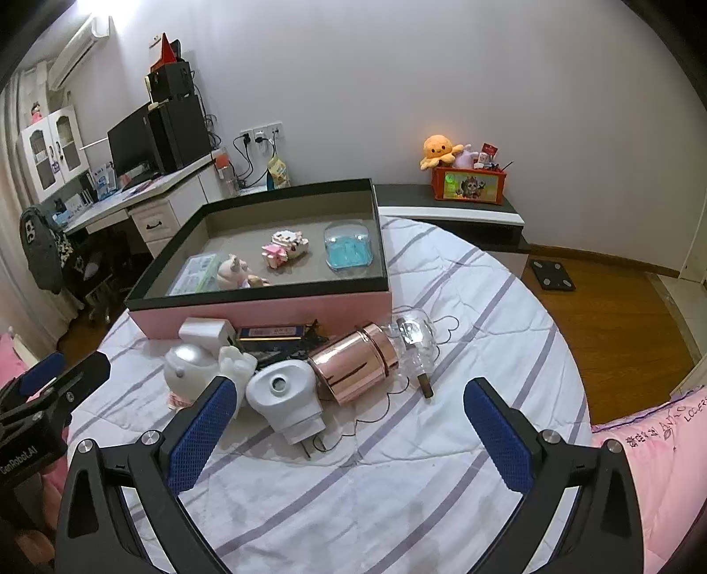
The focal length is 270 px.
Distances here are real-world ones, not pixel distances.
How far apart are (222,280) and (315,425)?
0.176m

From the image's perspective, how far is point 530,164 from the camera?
104.7 cm

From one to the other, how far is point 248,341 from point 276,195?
0.251 m

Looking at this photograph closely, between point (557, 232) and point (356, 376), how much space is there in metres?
1.736

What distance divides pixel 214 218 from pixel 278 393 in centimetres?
35.9

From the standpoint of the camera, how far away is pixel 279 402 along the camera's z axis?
0.153 metres

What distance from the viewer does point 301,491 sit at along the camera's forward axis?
0.479ft

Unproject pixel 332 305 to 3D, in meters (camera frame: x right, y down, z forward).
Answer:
(-0.013, 0.002, 0.217)

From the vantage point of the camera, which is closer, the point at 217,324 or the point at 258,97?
the point at 217,324

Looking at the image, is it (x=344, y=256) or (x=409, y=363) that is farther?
(x=344, y=256)

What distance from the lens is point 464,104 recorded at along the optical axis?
3.064 feet

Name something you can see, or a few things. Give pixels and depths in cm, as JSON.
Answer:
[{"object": "pink box", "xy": [265, 311], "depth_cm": 22.2}, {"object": "yellow toy", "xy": [439, 150], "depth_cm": 98.2}, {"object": "orange box", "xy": [469, 186], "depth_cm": 103.0}]

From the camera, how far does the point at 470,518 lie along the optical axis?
0.378 ft

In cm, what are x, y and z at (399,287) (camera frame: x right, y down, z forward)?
(5.1, -1.5, 27.3)

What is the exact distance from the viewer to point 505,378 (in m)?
0.183

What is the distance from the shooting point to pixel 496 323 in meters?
0.222

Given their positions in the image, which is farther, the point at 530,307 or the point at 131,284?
the point at 131,284

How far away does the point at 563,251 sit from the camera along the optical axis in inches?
52.08
